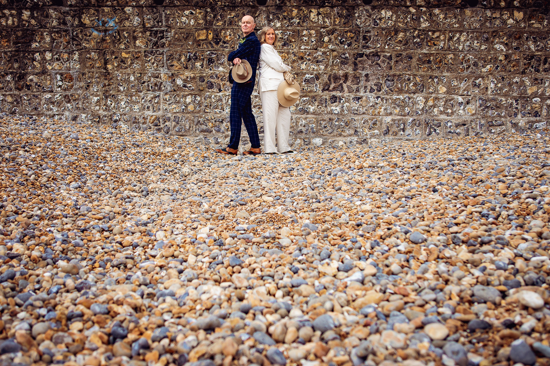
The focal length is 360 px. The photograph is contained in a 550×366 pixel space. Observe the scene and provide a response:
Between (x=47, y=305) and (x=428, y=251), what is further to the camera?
(x=428, y=251)

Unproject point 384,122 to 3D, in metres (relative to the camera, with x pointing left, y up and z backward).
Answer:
(-1.81, 1.00, -6.04)

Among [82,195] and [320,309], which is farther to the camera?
[82,195]

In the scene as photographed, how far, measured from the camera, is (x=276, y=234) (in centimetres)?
258

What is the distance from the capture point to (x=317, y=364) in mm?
1459

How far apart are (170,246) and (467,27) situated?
574 cm

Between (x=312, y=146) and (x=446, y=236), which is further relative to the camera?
(x=312, y=146)

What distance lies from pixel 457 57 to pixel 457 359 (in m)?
5.57

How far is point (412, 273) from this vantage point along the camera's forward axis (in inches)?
79.3

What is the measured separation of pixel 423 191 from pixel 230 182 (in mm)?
1874

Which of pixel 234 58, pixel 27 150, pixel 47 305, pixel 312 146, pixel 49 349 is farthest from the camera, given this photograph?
pixel 312 146

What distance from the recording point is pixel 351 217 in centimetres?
277

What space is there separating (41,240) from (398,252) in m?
2.30

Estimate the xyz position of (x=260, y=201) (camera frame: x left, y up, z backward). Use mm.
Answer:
(131, -156, -3189)

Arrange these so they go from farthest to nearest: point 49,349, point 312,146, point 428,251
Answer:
point 312,146 > point 428,251 > point 49,349

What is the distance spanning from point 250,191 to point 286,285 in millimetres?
1611

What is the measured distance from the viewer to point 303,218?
2.82 m

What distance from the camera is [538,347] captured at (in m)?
1.43

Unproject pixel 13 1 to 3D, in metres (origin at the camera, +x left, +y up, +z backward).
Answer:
(4.22, 2.94, -5.64)

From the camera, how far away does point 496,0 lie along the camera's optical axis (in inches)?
219

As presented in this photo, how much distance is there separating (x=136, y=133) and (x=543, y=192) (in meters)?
5.35

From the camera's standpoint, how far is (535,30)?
568 centimetres

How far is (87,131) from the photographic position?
543 cm
